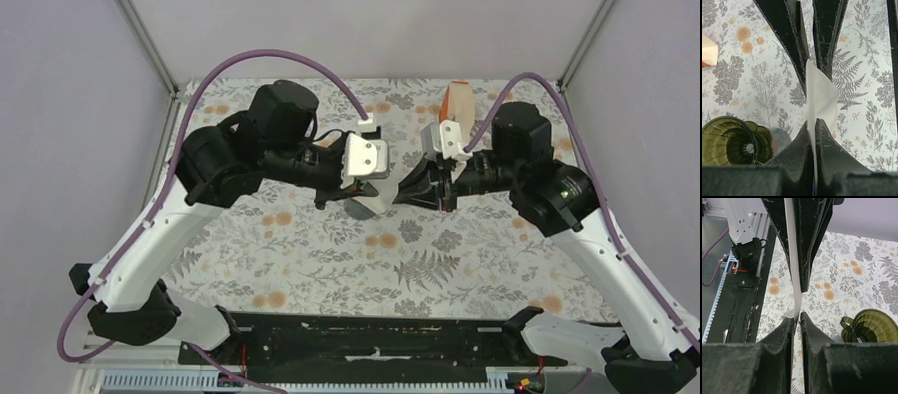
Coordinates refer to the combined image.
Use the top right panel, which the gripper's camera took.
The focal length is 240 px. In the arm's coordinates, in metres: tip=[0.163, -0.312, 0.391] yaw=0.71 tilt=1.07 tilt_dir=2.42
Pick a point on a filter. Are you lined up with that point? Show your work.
Filter: at (821, 97)
Spot straight below the gripper: (859, 136)
Error right in the image ≈ 0.006 m (as if seen from straight overhead; perspective puts the point's pixel left of the landing spot)
Error up in the image ≈ 0.016 m
Image right, in the arm's axes = (cos(yaw), sin(yaw)) = (cos(0.71), sin(0.71)) = (0.758, 0.652)
Image up, in the arm's axes = (-sin(yaw), cos(yaw)) = (-0.652, 0.758)
Move = error right · image right + error up · image up = 0.006 · (0.758, 0.652) + 0.016 · (-0.652, 0.758) = (-0.006, 0.016) m
Goal = tip + move = (0.163, -0.312) + (-0.006, 0.016) = (0.157, -0.296) m
Length of the move = √((-0.006)² + 0.016²) = 0.017 m
Lined up (within 0.02 m)? 0.017 < 0.02, so yes
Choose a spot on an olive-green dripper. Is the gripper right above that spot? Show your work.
Olive-green dripper: at (728, 141)
Spot straight below the gripper: (859, 136)
Error right in the image ≈ -0.207 m
Error up in the image ≈ -0.012 m
Image right, in the arm's axes = (cos(yaw), sin(yaw)) = (cos(0.71), sin(0.71)) = (0.758, 0.652)
Image up, in the arm's axes = (-sin(yaw), cos(yaw)) = (-0.652, 0.758)
Move = error right · image right + error up · image up = -0.207 · (0.758, 0.652) + (-0.012) · (-0.652, 0.758) = (-0.149, -0.144) m
Goal = tip + move = (0.163, -0.312) + (-0.149, -0.144) = (0.014, -0.456) m
Length of the move = √((-0.149)² + (-0.144)²) = 0.207 m
Lined up (within 0.02 m)? 0.207 ≥ 0.02, so no
